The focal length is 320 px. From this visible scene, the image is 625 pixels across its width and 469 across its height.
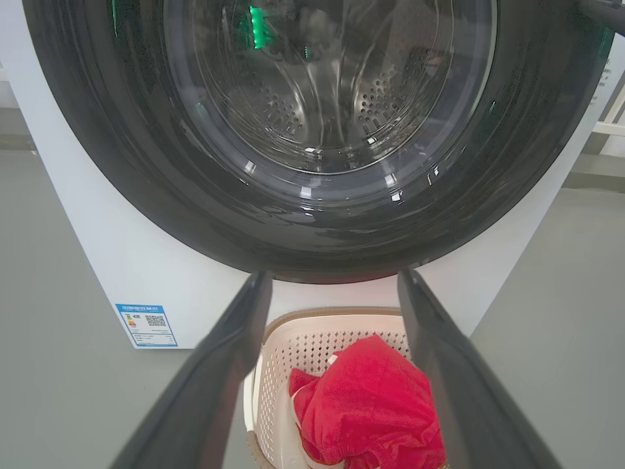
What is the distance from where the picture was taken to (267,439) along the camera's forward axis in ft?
1.278

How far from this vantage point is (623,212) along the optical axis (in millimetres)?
1047

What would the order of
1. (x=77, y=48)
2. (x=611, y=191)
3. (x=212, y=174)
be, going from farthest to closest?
1. (x=611, y=191)
2. (x=212, y=174)
3. (x=77, y=48)

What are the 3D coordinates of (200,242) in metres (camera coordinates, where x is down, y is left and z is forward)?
(0.009, 0.122, 0.352)

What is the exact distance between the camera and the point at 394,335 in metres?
0.495

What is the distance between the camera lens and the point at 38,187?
923 mm

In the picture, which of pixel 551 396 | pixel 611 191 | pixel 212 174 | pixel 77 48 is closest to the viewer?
pixel 77 48

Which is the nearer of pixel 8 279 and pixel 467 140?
pixel 467 140

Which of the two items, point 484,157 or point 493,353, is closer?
point 484,157

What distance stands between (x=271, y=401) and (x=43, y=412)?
34.1 cm

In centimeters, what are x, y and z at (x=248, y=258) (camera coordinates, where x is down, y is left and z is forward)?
(2.7, 7.3, 36.8)

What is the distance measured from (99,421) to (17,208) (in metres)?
0.696

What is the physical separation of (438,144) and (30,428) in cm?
66.9

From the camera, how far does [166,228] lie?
341mm

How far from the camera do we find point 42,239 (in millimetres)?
767

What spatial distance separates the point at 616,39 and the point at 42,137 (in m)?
0.552

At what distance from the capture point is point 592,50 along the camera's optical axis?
0.230 m

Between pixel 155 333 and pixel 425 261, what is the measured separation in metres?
0.428

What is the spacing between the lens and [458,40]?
0.271 meters

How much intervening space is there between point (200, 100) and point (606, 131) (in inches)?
61.58

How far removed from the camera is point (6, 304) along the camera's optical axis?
0.618 m

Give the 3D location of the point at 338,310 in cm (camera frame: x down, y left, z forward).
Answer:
(11.3, -4.0, 47.2)
